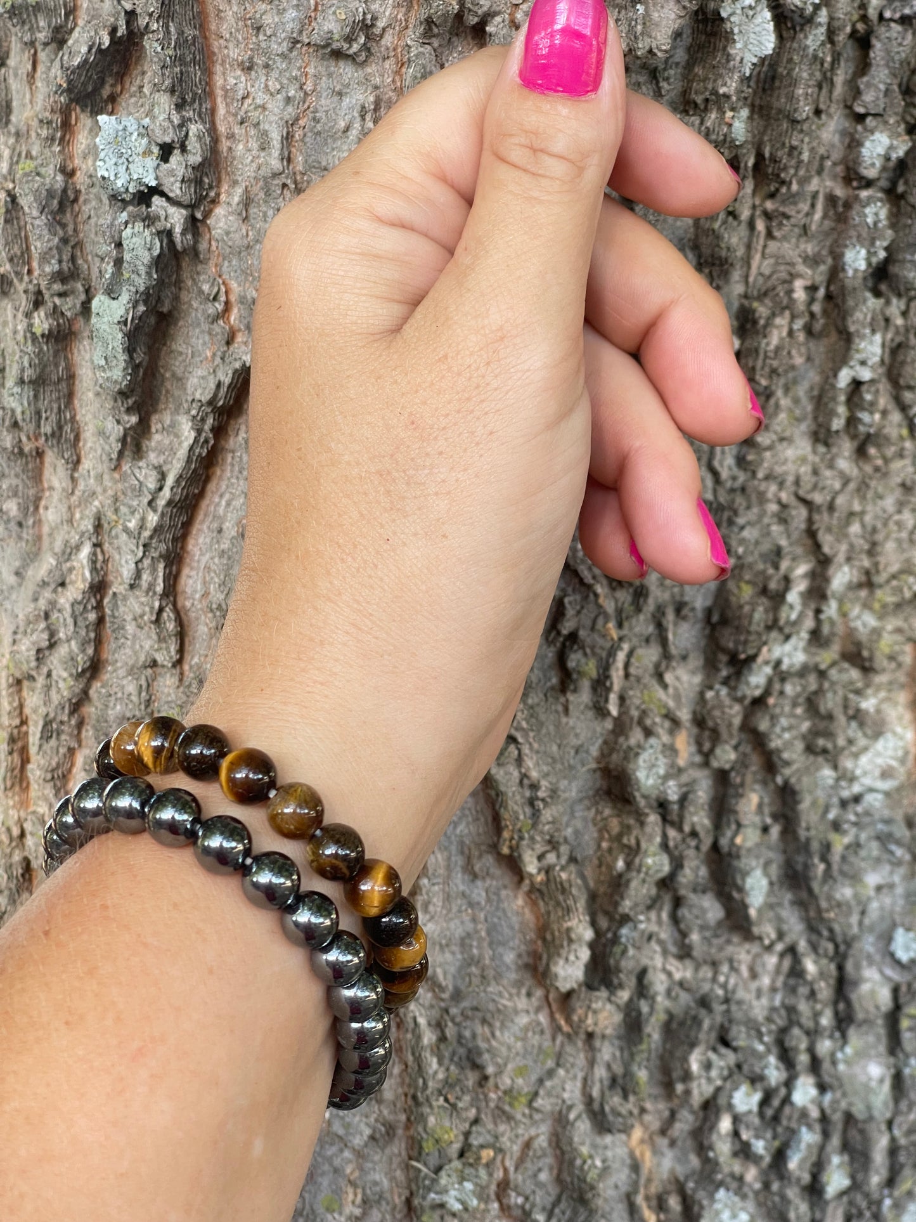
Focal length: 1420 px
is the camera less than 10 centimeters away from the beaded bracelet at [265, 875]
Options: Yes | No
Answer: No
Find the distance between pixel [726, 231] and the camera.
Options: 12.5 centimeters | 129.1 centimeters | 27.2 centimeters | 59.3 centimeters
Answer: 27.2 centimeters
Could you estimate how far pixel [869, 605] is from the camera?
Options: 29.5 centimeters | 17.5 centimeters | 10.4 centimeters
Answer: 29.5 centimeters
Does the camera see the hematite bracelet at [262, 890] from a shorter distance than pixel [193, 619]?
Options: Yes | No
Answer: Yes
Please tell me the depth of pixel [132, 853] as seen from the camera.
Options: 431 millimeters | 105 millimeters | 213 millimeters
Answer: 213 millimeters
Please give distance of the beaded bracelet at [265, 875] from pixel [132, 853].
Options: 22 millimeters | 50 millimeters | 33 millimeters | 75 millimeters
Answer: 22 millimeters
